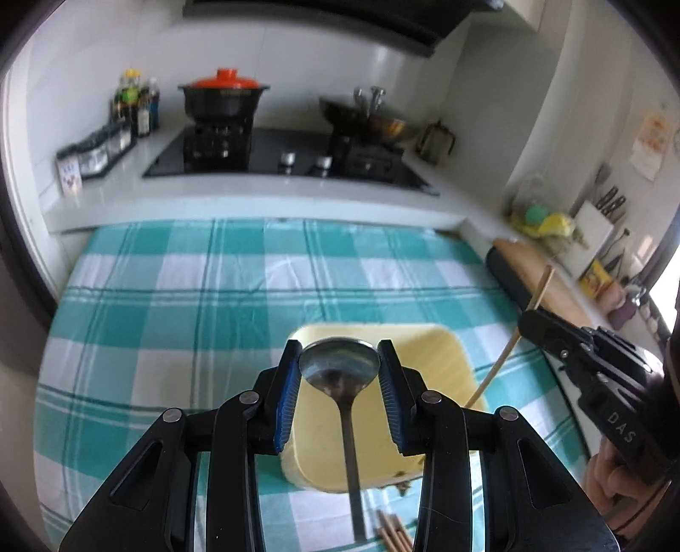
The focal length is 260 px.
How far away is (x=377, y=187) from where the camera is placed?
60.0 centimetres

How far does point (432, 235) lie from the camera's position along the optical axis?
0.609 m

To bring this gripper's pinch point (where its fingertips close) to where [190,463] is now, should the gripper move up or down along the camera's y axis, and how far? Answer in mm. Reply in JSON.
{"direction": "down", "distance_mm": 18}

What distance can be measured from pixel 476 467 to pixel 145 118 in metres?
1.140

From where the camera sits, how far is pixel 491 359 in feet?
1.245

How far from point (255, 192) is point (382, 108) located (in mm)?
448

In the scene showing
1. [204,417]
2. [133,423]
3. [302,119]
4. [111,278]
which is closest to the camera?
[204,417]

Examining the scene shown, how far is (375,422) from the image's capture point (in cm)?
26.8

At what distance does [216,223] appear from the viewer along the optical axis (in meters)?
0.439

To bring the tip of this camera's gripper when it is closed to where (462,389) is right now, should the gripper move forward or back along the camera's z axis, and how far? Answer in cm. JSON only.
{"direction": "forward", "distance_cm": 7.3}

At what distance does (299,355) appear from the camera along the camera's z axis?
104mm

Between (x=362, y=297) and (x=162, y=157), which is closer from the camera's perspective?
(x=362, y=297)

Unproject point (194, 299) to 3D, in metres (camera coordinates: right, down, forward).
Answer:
(-0.199, 0.026, 0.327)

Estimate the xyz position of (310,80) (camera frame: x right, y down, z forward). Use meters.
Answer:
(-0.100, -0.724, 0.738)

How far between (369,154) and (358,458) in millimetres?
709

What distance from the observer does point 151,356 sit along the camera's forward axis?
0.252m

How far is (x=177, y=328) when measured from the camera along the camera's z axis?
29.0 centimetres

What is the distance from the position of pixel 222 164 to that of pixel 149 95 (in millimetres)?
483

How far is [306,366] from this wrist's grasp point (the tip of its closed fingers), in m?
0.034

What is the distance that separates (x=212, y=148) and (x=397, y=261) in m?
0.517

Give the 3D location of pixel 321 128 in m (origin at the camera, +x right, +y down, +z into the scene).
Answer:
(-0.063, -0.589, 0.893)

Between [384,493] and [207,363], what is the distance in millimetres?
250

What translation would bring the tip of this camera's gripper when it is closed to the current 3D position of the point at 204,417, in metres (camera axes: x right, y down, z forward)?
(-0.043, 0.009, -0.062)

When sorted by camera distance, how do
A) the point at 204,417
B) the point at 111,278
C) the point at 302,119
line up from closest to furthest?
the point at 204,417 → the point at 111,278 → the point at 302,119

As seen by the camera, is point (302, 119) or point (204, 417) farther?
point (302, 119)

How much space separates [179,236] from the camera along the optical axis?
1.300 feet
